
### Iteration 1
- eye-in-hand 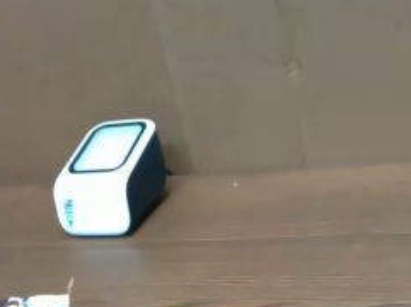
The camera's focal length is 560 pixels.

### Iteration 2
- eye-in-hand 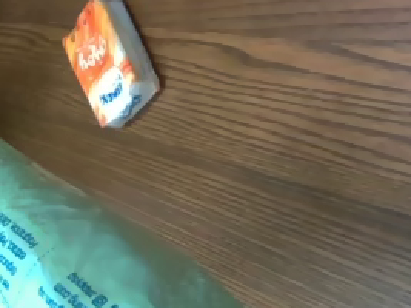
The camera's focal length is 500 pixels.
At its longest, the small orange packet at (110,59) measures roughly 8.4 centimetres.
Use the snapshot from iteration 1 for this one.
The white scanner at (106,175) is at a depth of 57.1 centimetres.
